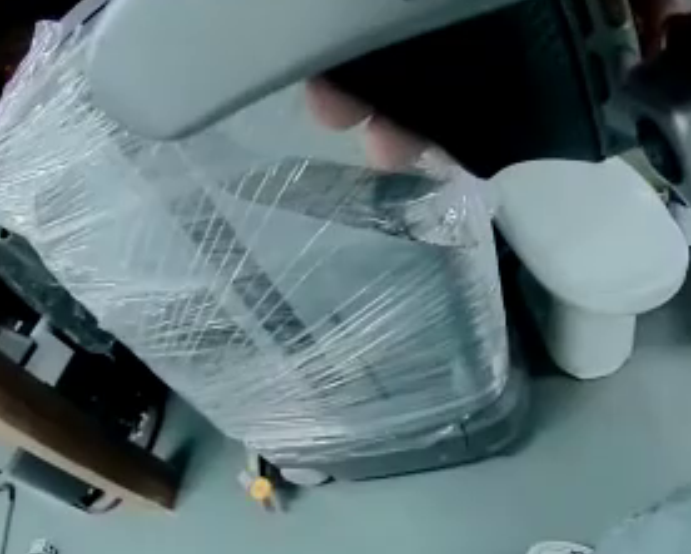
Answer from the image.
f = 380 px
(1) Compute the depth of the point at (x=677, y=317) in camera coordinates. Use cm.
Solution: 103.2
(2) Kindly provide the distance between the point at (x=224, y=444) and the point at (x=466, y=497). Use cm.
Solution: 96.8
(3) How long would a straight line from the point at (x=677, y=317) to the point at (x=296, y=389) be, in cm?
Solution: 125.0
